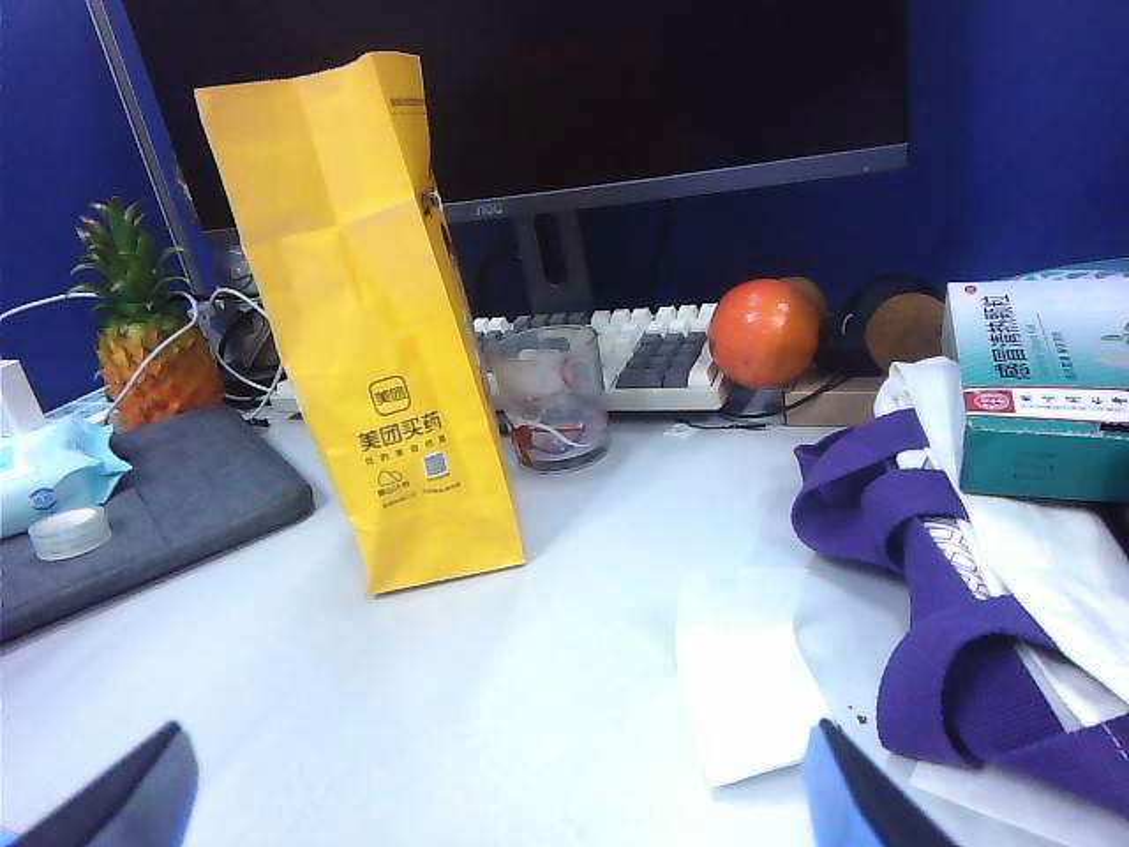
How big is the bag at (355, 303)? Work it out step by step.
Actual size ≈ 27.6 cm
Opposite edges: (307, 75), (416, 584)
Size in the image = √((416 − 307)² + (584 − 75)²) = 521 px
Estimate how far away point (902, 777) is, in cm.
30.2
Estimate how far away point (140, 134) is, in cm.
96.4
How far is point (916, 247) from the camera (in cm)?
65.4
